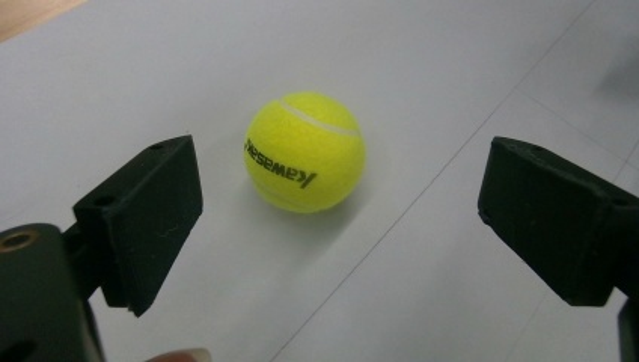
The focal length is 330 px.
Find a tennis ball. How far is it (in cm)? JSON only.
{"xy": [305, 151], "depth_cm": 15.3}
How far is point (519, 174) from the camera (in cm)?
8.1
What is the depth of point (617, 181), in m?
0.230
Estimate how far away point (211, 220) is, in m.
0.197
